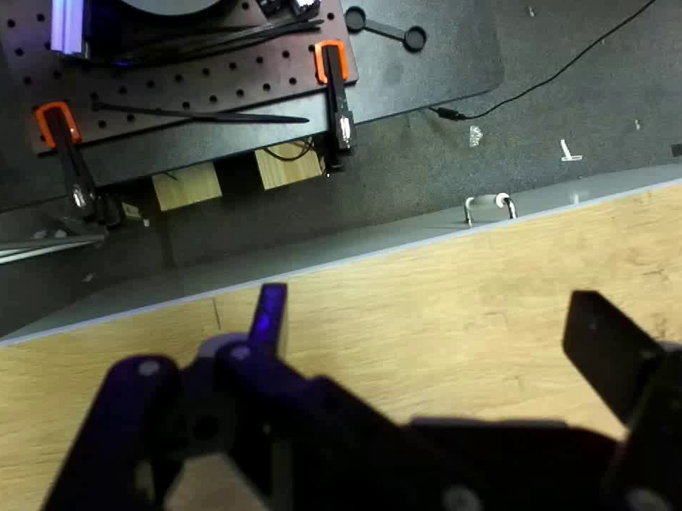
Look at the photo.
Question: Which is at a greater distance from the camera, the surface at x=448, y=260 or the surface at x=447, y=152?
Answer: surface at x=447, y=152

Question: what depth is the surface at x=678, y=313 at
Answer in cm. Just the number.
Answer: 49

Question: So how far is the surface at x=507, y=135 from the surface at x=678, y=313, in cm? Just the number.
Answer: 96

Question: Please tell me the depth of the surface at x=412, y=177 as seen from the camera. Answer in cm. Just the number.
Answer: 133

